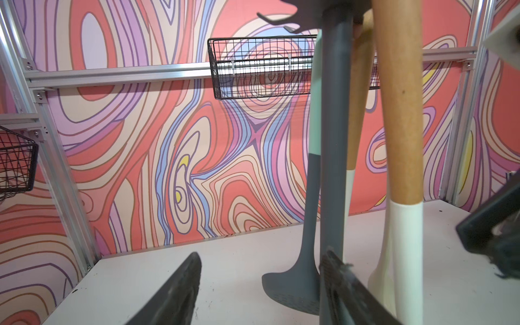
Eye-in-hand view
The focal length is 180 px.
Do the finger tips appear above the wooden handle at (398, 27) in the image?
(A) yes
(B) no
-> B
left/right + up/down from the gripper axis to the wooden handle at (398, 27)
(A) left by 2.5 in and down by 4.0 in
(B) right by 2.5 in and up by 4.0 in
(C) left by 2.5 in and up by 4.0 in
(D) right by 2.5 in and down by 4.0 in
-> B
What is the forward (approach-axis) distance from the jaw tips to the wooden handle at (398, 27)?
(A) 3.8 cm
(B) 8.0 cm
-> A
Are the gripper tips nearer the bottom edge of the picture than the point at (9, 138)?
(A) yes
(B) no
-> A
